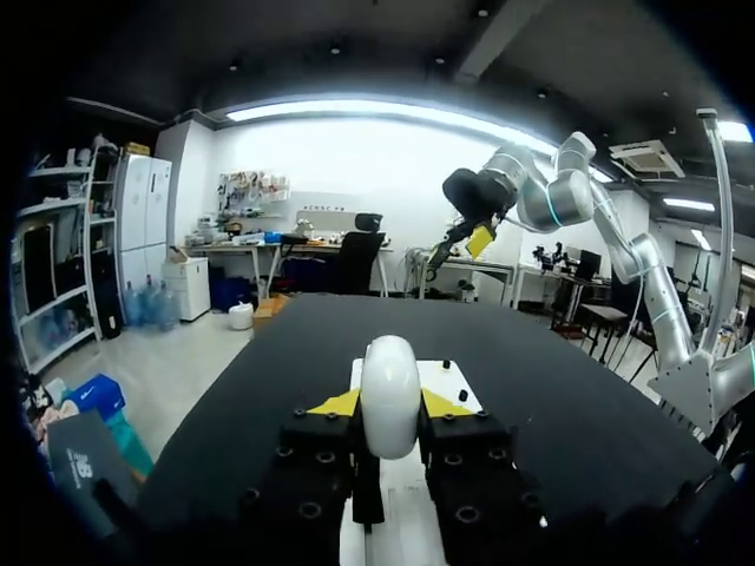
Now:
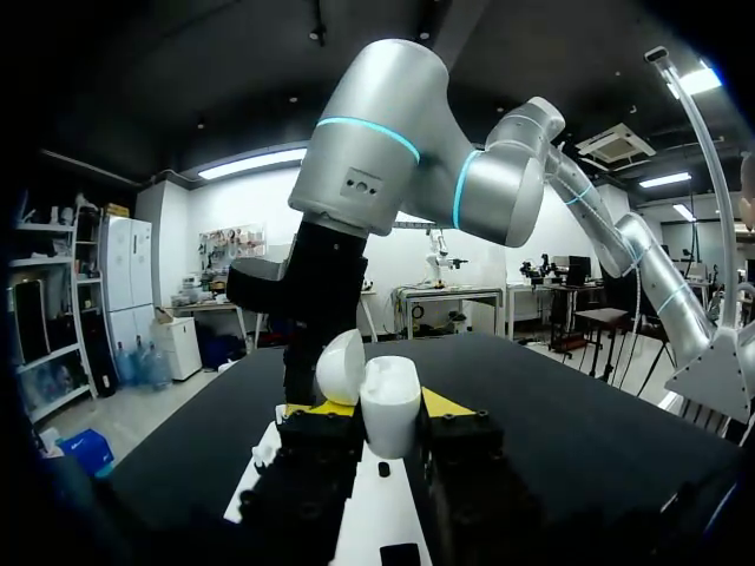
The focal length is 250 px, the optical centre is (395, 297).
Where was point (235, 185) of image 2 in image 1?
[262, 129]
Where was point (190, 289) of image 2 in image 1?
[206, 229]
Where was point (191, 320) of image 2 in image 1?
[205, 260]
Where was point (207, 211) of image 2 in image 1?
[230, 152]
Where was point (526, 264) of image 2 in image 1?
[540, 249]
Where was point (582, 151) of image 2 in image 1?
[614, 154]
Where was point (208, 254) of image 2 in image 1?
[227, 195]
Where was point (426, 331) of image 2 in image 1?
[435, 295]
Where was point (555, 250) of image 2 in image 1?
[569, 241]
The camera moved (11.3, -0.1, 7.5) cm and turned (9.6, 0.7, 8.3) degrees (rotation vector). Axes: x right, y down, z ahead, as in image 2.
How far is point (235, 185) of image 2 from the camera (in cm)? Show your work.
Same point in image 1: (262, 129)
Lens distortion: too large to triangulate
Depth ~ 278.8 cm
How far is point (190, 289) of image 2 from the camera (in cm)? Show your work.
Same point in image 1: (206, 229)
Lens distortion: too large to triangulate
Depth ~ 242.5 cm
